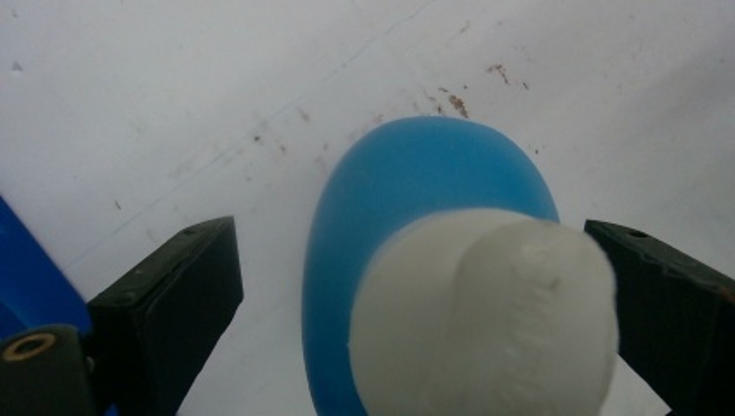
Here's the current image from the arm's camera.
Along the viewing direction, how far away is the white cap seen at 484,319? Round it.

Roughly 4 cm from the viewpoint.

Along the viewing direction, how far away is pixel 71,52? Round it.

Roughly 22 cm from the viewpoint.

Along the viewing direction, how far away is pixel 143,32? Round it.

Roughly 22 cm from the viewpoint.

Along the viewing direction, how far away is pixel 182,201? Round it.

Roughly 23 cm from the viewpoint.

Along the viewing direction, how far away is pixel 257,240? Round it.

Roughly 23 cm from the viewpoint.

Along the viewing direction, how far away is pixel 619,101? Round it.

Roughly 23 cm from the viewpoint.

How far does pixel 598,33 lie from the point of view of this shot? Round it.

That's 23 cm.

